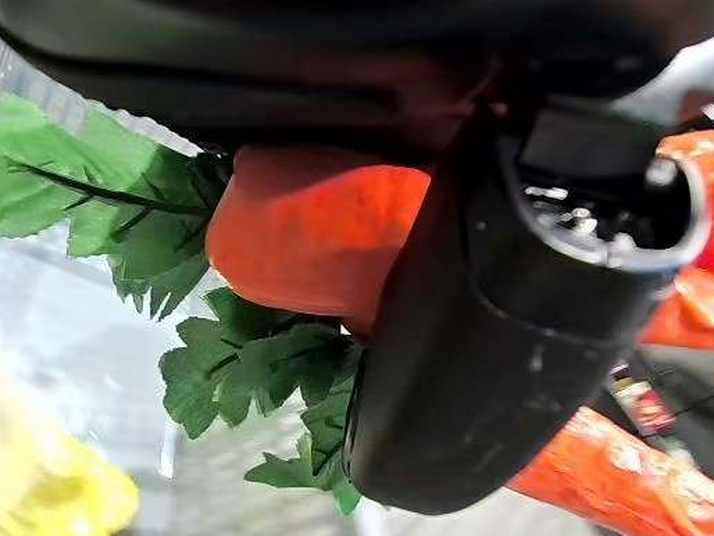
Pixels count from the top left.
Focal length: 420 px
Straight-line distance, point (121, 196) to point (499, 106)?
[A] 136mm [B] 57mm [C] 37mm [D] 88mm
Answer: D
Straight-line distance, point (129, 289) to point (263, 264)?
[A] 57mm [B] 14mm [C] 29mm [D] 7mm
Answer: A
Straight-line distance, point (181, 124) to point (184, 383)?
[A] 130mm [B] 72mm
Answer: B
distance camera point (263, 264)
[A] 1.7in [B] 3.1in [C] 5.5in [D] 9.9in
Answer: B
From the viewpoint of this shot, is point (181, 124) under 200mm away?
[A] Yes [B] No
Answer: A
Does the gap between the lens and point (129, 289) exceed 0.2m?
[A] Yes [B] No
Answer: B
